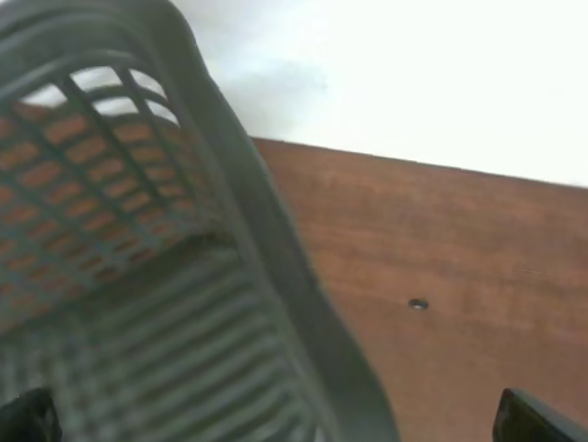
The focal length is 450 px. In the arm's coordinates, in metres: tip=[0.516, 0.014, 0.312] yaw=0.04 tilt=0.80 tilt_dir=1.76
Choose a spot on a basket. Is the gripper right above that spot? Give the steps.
Basket: at (77, 263)
Spot straight below the gripper: (336, 415)
Offset right in the image ≈ -0.227 m
Offset up in the image ≈ 0.128 m
Image right, in the arm's axes = (cos(yaw), sin(yaw)) = (cos(0.04), sin(0.04)) = (0.999, 0.040)
Image up, in the arm's axes = (-sin(yaw), cos(yaw)) = (-0.040, 0.999)
Move = offset right · image right + offset up · image up = -0.227 · (0.999, 0.040) + 0.128 · (-0.040, 0.999) = (-0.232, 0.119) m
Target = tip + move = (0.516, 0.014) + (-0.232, 0.119) = (0.284, 0.133) m
Distance to move = √((-0.232)² + 0.119²) = 0.261 m
Lined up (within 0.02 m)? 0.261 ≥ 0.02, so no
